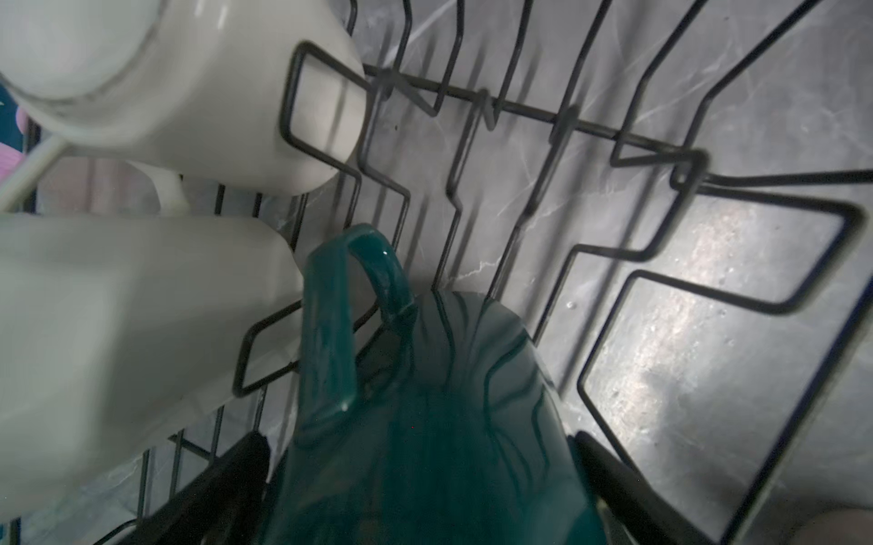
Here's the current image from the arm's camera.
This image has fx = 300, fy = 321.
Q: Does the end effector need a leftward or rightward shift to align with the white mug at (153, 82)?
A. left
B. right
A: A.
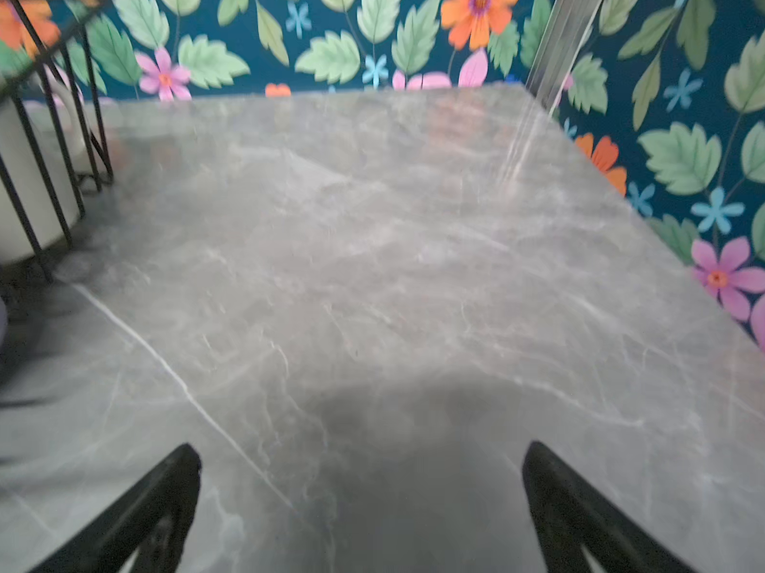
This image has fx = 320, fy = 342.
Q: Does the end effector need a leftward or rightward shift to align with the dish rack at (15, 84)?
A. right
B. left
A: B.
